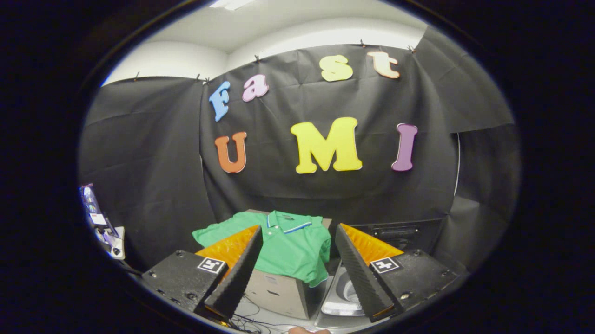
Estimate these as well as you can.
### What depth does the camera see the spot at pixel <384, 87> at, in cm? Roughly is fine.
59 centimetres

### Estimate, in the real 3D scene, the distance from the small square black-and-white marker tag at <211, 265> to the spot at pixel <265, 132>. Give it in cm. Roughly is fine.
86 centimetres

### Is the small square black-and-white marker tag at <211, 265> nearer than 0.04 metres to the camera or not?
no

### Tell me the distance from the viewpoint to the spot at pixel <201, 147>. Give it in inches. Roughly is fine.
38 inches

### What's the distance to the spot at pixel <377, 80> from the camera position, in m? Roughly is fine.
0.59 metres

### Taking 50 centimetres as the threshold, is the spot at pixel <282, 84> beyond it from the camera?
yes

